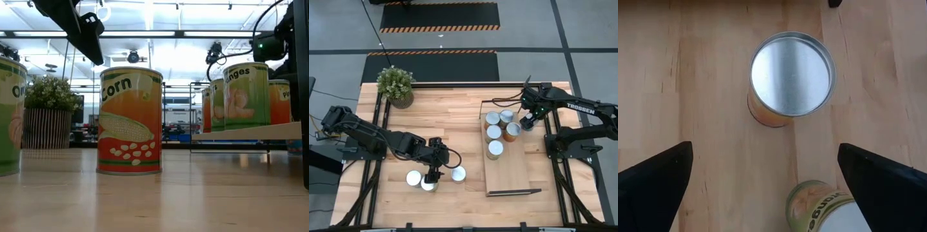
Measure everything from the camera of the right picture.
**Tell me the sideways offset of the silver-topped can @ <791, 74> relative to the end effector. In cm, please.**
Maybe 2.1 cm right.

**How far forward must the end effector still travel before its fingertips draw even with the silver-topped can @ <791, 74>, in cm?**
Approx. 6.7 cm.

